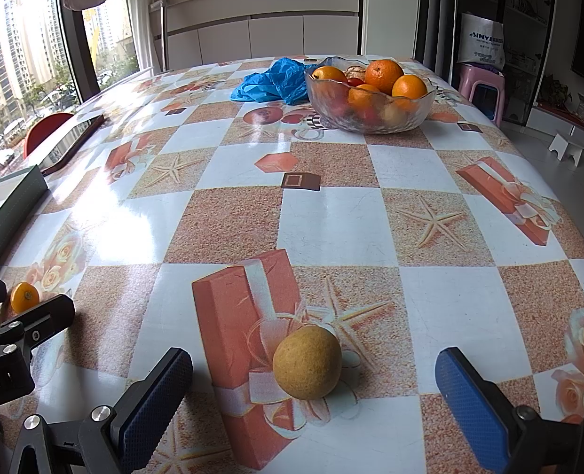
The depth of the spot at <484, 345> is 11 centimetres.
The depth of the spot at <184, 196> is 19 centimetres.
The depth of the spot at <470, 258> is 14 centimetres.
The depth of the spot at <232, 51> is 136 centimetres.
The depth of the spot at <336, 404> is 10 centimetres.
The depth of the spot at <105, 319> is 13 centimetres.
